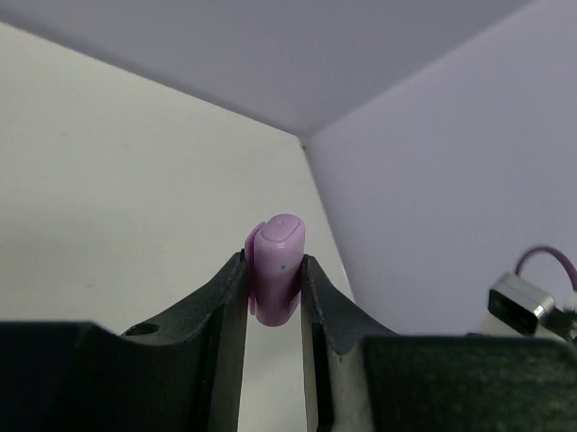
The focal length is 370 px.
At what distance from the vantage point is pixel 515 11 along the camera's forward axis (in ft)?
2.55

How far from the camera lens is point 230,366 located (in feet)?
0.33

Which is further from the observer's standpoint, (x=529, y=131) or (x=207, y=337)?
(x=529, y=131)

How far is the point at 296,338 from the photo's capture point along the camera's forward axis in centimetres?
66.6

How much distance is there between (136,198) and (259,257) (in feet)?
1.39

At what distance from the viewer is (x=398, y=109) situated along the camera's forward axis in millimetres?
915

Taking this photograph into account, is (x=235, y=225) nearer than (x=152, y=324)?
No

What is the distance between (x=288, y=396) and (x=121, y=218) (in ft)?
1.25

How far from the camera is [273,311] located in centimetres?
14.8

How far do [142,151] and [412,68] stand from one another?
637 millimetres

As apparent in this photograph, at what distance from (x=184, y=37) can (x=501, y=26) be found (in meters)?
0.68

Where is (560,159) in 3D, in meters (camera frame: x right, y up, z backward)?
(0.540, 0.112, -0.722)

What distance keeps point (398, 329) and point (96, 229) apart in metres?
0.71

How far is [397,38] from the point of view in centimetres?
72.5

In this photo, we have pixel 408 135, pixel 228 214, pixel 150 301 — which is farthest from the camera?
pixel 408 135

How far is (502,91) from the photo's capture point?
786mm

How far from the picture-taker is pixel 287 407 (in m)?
0.58

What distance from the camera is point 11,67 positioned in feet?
1.43

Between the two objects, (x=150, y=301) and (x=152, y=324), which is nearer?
(x=152, y=324)

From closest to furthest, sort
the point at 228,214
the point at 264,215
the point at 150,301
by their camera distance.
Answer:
1. the point at 150,301
2. the point at 228,214
3. the point at 264,215

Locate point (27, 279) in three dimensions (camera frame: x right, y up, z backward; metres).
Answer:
(-0.261, -0.064, -0.367)

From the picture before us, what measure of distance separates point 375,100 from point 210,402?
957 mm

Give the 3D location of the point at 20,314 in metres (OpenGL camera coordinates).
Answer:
(-0.257, -0.095, -0.352)
